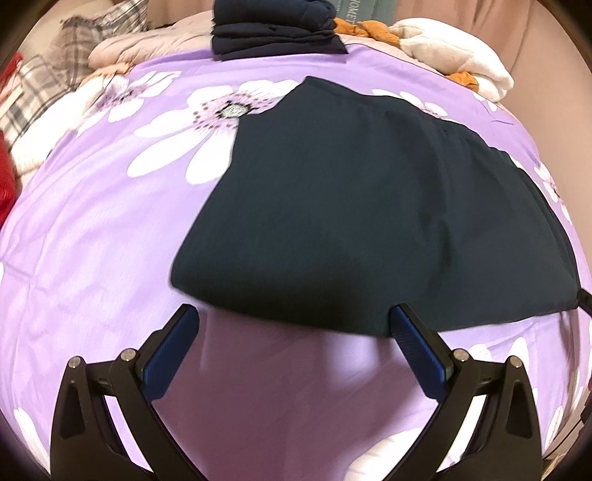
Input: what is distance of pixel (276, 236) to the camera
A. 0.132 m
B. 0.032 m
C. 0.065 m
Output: A
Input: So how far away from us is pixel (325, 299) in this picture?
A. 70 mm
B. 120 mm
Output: B
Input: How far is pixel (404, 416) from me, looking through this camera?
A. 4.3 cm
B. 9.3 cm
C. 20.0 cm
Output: B
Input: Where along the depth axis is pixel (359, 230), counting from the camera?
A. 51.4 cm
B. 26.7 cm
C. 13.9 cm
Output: C
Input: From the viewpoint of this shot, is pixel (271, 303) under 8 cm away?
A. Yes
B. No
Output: B
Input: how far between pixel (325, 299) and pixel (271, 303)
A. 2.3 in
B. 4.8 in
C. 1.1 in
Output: C
